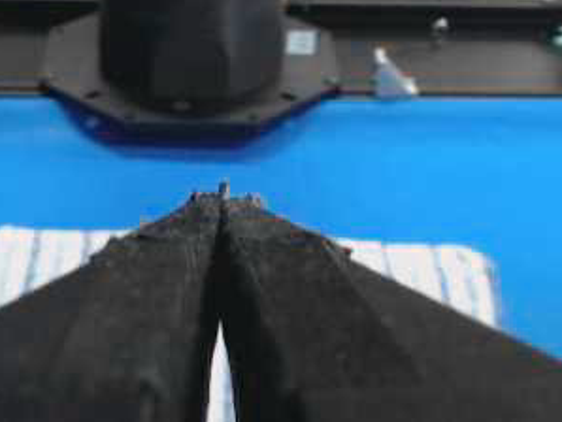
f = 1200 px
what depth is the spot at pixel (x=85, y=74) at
approx. 31.3 inches
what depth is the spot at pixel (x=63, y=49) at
approx. 32.5 inches
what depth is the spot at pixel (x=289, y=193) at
approx. 28.1 inches
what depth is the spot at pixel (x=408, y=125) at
approx. 31.2 inches
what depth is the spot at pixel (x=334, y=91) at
approx. 31.8 inches
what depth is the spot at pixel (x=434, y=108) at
approx. 32.1 inches
